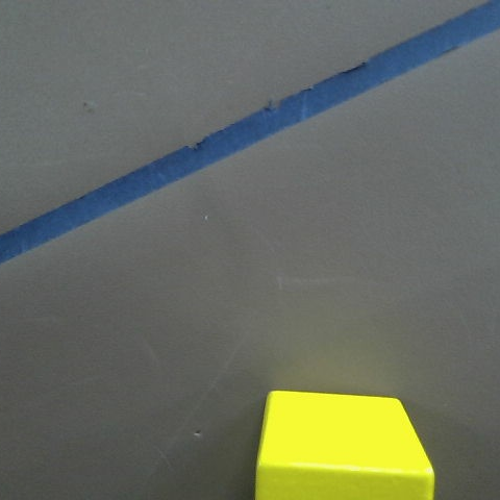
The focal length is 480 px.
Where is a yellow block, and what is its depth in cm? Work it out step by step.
Location: (331, 447)
Edges: (260, 445), (421, 445)
Apparent size = 421 − 260 = 161 px
Actual size ≈ 4.9 cm
Depth = focal length × actual size ÷ apparent size = 480 × 4.9 ÷ 161 = 14.6 cm
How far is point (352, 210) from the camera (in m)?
0.176
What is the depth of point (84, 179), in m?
0.180
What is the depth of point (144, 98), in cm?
17.5
